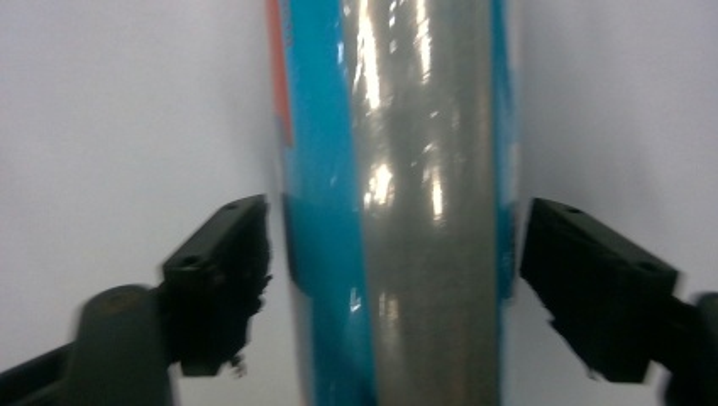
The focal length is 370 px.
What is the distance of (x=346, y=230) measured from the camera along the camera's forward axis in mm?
60

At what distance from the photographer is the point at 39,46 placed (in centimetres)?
11.4

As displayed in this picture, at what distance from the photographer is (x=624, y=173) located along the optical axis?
13.4 cm

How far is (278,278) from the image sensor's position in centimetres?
12.1

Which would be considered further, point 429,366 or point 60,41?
point 60,41

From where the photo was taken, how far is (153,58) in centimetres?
11.7

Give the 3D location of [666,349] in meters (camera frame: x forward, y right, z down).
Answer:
(0.064, 0.054, 0.026)

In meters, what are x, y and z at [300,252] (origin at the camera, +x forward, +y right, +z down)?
(0.066, -0.010, 0.009)

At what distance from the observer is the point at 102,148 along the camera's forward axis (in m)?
0.120

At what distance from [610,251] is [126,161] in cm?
13.7

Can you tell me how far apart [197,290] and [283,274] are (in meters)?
0.058

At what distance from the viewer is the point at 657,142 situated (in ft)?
0.436

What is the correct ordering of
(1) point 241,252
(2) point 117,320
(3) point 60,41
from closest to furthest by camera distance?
1. (2) point 117,320
2. (1) point 241,252
3. (3) point 60,41

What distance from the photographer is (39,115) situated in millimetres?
117

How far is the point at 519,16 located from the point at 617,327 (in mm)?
102

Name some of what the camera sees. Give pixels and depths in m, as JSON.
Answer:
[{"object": "roll", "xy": [407, 170], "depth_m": 0.057}]

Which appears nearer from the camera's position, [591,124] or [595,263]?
[595,263]

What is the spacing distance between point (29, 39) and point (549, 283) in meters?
0.165
